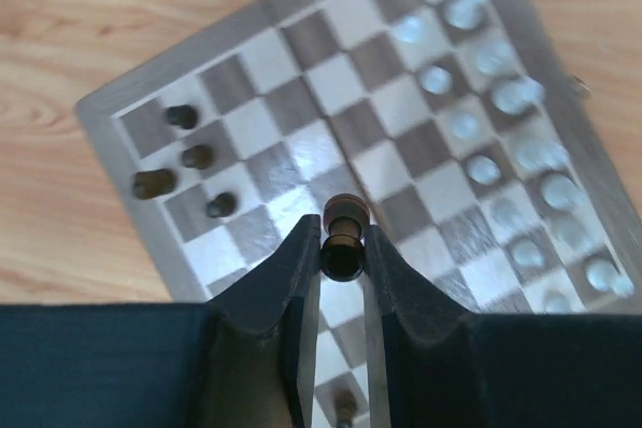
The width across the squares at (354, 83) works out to 1.1 inches.
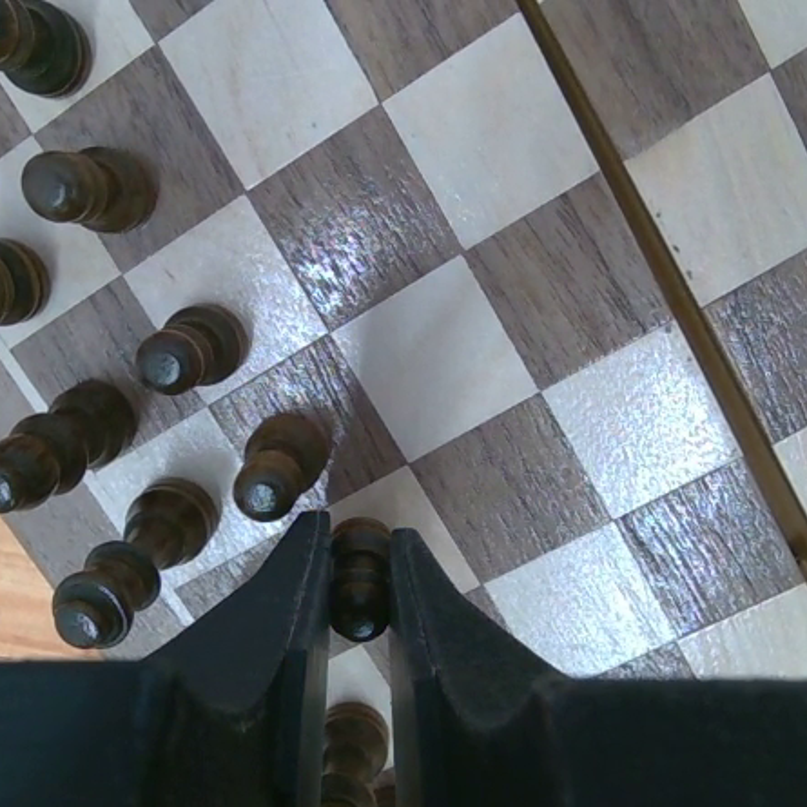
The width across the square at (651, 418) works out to 1.1 inches.
